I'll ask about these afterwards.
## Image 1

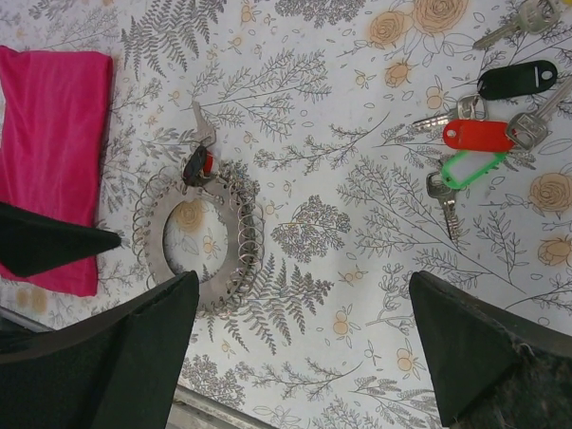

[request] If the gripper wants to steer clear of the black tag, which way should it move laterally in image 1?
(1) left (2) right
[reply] 1
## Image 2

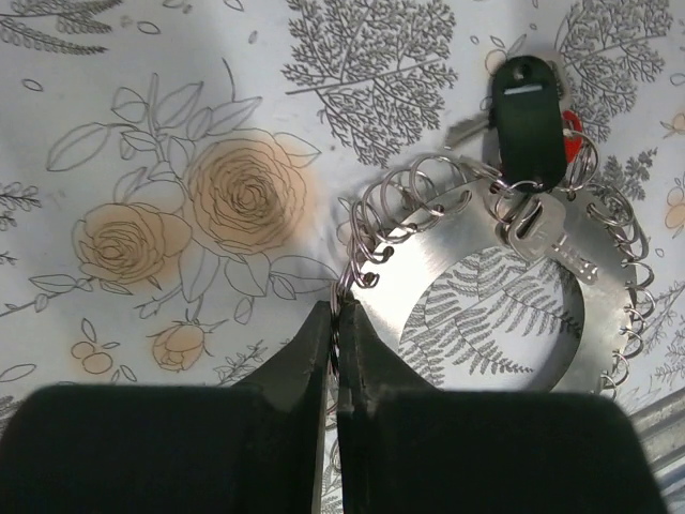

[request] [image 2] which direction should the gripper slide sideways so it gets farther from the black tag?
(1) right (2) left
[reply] 2
